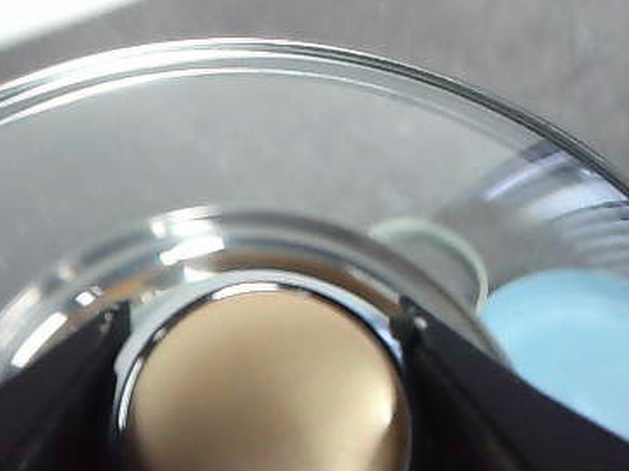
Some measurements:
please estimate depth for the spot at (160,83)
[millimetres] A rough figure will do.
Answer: 193
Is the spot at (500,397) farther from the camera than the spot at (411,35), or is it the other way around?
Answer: spot at (411,35)
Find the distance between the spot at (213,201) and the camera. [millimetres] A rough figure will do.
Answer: 216
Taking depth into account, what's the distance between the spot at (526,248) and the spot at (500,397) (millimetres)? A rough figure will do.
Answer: 124
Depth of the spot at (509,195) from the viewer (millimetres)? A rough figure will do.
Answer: 208
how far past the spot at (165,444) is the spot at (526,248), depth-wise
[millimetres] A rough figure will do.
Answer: 119
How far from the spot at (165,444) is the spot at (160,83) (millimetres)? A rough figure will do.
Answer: 117
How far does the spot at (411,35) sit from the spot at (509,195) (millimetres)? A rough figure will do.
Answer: 547
